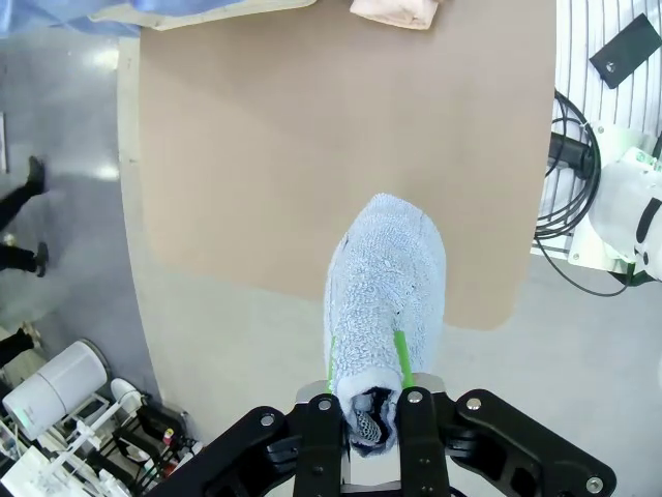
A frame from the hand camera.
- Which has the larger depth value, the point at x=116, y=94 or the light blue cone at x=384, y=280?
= point at x=116, y=94
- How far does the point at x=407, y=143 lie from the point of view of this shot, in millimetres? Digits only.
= 431
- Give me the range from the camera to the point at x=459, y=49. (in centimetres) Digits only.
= 37.1
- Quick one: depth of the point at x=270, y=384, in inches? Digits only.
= 73.3
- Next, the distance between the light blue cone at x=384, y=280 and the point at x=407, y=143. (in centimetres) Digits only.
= 31.2
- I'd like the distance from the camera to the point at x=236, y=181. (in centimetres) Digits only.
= 51.7
